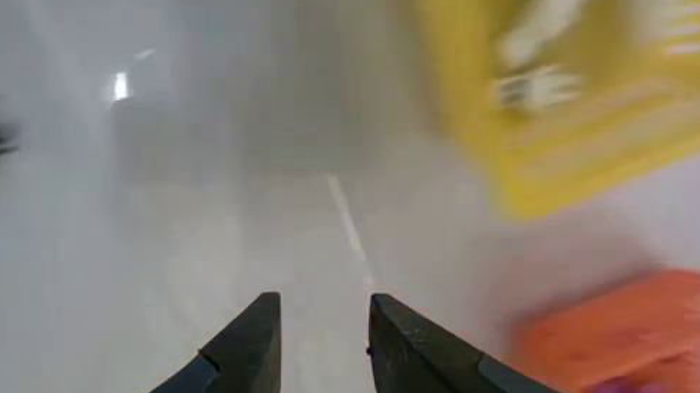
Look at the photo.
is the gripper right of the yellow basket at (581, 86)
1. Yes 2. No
2
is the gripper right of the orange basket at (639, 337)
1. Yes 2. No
2
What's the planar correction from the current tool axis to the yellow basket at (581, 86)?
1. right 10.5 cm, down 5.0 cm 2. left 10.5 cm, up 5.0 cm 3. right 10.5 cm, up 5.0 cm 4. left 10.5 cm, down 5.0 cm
3
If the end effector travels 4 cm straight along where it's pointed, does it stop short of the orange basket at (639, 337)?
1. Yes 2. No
1
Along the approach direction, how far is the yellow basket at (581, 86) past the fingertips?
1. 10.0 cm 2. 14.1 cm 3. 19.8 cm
1
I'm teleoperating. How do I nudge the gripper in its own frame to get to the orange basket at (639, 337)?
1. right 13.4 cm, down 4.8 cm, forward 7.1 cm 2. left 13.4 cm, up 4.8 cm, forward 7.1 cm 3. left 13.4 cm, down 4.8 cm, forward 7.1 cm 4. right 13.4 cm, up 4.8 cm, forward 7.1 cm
1
